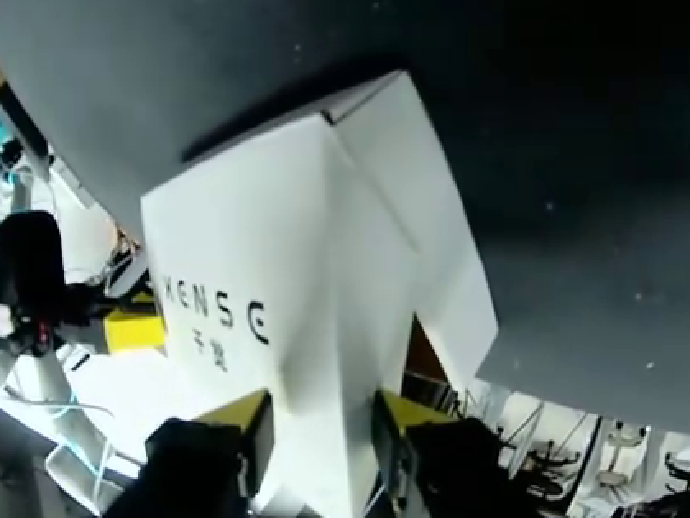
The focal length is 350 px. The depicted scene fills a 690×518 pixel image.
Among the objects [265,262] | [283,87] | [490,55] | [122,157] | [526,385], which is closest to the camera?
[490,55]

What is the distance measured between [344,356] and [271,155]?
0.058 metres

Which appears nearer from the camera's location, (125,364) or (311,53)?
(311,53)

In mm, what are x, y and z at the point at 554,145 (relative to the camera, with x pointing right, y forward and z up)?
(62, 84, 33)

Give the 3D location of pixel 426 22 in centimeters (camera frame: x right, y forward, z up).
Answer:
(2.4, 7.7, 6.5)

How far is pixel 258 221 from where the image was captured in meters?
0.099

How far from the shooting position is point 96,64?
0.175 meters

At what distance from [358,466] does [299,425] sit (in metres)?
0.026

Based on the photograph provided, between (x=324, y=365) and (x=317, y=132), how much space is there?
0.063 m

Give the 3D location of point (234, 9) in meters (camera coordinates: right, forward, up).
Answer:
(-0.040, 0.100, 0.095)

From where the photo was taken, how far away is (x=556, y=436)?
2224 millimetres

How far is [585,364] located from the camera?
0.150 meters

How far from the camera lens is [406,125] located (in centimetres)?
9.6

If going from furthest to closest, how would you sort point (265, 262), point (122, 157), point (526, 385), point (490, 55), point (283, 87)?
1. point (122, 157)
2. point (526, 385)
3. point (283, 87)
4. point (265, 262)
5. point (490, 55)

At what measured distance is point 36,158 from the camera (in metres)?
0.828

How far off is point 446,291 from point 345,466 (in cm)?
7.3

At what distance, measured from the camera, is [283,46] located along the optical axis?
0.349 feet

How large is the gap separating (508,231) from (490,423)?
3.305 feet

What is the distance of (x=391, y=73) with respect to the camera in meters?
0.095

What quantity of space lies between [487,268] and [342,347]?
0.084 meters

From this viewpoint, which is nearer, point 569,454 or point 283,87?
point 283,87

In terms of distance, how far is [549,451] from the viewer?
2380 mm

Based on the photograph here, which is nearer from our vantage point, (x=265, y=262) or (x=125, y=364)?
(x=265, y=262)
